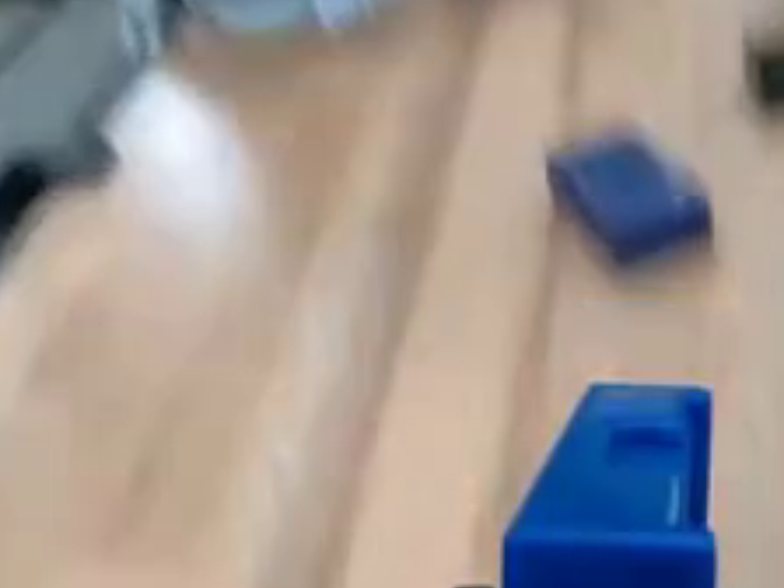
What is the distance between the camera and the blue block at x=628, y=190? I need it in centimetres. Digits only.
37.7
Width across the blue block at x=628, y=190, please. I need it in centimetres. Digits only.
4.1
